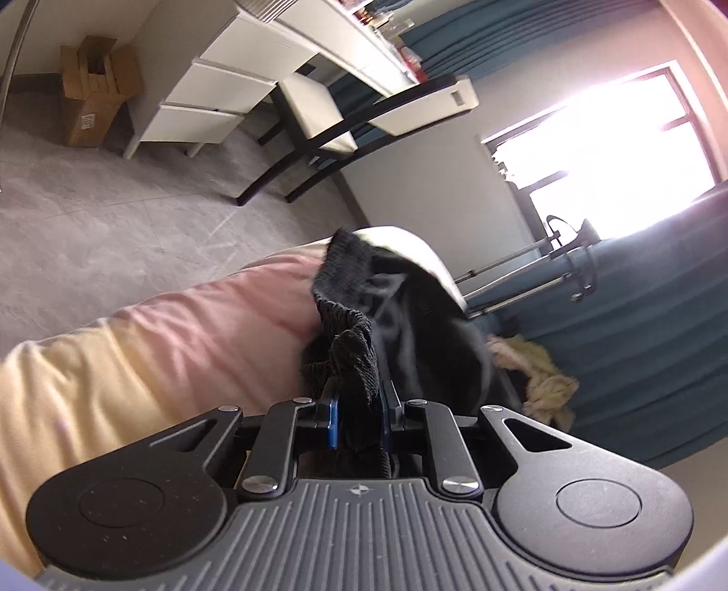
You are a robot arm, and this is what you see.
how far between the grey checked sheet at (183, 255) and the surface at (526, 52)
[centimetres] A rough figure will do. Grey checked sheet not visible
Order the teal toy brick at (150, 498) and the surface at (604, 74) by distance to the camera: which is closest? Teal toy brick not visible
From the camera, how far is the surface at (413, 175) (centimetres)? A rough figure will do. 174 centimetres
